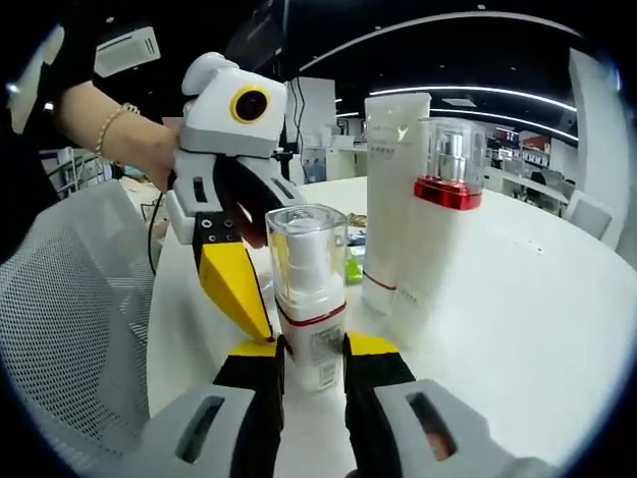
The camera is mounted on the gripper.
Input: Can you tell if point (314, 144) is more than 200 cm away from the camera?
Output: yes
